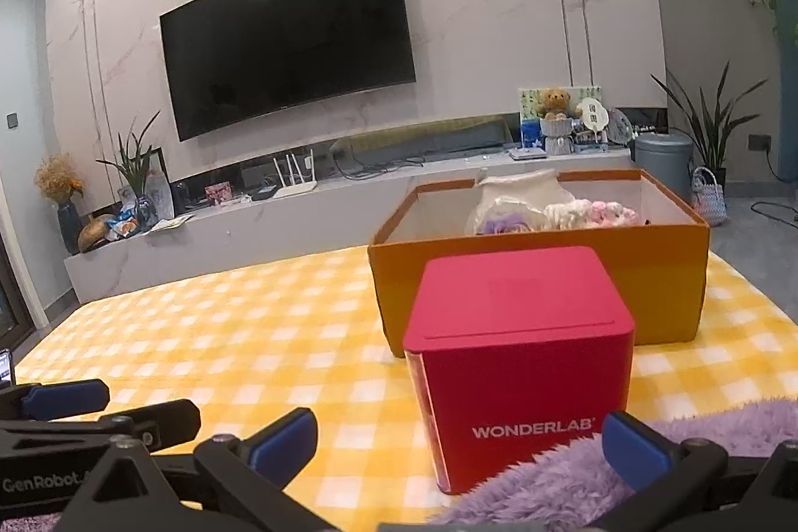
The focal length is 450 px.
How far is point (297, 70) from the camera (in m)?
1.625
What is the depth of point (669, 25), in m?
1.609
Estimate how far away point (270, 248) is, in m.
1.853
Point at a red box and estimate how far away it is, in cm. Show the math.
Location: (522, 359)
Edges: (415, 384), (634, 328)
Span in pixels = √((634 - 415)² + (384 - 328)²) = 226 px
Actual span ≈ 11.4 cm
Distance = focal length · actual span / span in pixels = 450 · 11.4 / 226 = 22.7 cm
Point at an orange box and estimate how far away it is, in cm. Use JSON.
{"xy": [664, 287], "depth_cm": 34.8}
